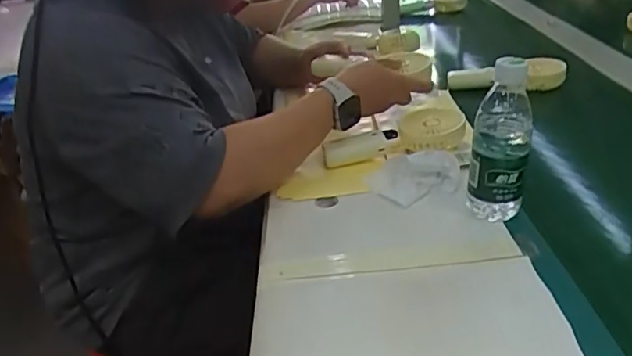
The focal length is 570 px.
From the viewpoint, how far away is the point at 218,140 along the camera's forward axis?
656 mm

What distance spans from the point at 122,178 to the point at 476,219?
41.4 cm

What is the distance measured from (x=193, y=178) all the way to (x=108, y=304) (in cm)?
26.9

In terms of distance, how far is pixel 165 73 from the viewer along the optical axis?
2.350 feet

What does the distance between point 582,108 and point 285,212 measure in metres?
0.612

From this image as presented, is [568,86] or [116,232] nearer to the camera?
[116,232]

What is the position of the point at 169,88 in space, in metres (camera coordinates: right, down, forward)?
(-0.178, -0.109, 0.697)

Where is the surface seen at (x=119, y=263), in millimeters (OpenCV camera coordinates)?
(-265, 115, 769)

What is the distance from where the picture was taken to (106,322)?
2.618 ft

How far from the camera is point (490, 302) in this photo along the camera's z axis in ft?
1.705

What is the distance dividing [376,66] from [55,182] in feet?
1.459

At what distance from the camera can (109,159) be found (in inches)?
26.16

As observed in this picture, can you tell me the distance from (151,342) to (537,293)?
20.97 inches

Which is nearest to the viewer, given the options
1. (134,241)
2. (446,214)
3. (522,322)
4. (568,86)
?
(522,322)

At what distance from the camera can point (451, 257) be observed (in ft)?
1.938

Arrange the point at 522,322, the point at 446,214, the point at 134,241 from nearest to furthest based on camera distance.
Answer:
the point at 522,322 → the point at 446,214 → the point at 134,241

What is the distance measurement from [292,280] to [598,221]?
13.53 inches

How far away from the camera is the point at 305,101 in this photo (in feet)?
2.370

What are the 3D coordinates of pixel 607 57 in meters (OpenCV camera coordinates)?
(0.644, -0.266, 1.264)

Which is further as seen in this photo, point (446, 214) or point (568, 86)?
point (568, 86)

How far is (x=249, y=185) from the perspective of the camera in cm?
80.0

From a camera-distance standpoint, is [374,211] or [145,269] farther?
[145,269]

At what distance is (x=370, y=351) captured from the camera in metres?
0.510
